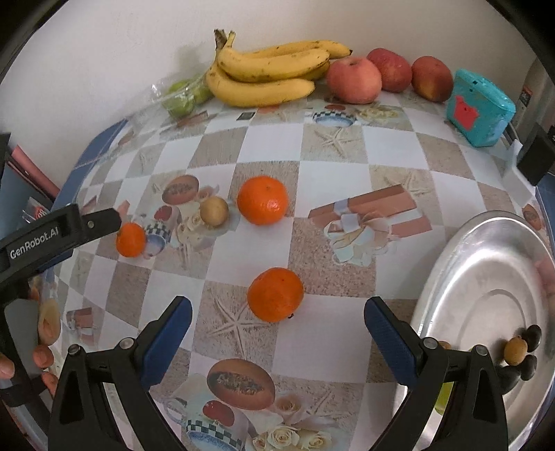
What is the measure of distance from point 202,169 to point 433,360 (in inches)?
9.95

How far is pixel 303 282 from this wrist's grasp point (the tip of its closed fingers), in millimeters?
29

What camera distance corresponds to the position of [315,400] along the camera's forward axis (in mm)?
113

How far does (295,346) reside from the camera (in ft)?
0.44

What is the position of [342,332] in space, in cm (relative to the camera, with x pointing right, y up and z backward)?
(4.5, -6.4, -13.1)

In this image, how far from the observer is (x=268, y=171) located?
0.650 ft

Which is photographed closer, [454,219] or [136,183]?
[454,219]

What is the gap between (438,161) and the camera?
0.541 feet

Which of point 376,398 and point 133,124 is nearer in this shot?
point 376,398

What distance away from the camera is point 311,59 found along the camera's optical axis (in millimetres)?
196

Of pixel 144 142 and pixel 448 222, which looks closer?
pixel 448 222

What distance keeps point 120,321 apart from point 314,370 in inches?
7.67

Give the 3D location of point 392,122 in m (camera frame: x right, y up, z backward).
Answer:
(0.137, 0.138, -0.198)

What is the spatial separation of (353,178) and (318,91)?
0.579 feet

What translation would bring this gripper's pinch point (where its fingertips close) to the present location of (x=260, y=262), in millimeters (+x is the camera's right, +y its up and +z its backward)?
(-13, 18, -35)

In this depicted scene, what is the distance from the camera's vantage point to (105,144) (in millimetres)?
378

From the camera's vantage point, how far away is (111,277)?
192 millimetres

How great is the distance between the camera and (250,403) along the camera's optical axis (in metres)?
0.12

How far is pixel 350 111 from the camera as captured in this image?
0.710 ft

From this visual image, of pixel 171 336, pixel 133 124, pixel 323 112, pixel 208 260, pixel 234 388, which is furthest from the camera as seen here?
pixel 133 124

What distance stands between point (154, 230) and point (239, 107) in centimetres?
20.9

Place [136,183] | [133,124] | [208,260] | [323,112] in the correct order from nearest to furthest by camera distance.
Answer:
1. [208,260]
2. [323,112]
3. [136,183]
4. [133,124]

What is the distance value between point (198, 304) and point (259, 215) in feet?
0.29

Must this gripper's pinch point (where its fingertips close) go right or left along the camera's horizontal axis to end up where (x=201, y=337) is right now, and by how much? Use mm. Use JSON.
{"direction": "left", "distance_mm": 60}

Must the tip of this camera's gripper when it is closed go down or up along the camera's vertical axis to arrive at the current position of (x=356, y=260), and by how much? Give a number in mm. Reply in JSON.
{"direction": "up", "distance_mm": 20}

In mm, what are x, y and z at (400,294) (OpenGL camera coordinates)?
(90, -40, -131)

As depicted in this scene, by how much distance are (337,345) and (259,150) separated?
195mm
